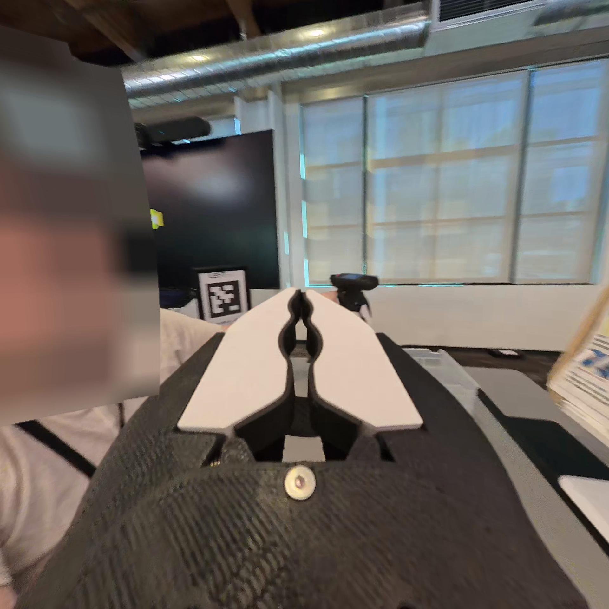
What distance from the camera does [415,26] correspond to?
1.872 m

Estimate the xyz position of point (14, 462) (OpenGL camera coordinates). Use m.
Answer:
(-0.338, -0.184, -0.297)

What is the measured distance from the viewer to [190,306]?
6.430 feet

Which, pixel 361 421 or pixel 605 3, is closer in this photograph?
pixel 361 421

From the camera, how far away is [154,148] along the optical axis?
5.548 ft

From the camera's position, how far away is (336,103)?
9.159 ft

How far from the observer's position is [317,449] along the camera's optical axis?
506 millimetres

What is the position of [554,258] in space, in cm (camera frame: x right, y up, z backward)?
(258.5, 47.4, -264.4)

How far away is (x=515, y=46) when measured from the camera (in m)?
2.325

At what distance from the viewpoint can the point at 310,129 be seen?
289.9 centimetres

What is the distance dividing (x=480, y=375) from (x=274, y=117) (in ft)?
9.406

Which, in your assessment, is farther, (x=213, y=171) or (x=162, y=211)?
(x=162, y=211)

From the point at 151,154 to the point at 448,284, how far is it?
9.731ft

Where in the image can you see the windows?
[445, 184]

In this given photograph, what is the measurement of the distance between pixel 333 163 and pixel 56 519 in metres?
3.268

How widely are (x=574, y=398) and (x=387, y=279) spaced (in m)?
2.725

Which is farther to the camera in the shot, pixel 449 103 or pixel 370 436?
pixel 449 103

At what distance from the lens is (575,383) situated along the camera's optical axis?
0.393m
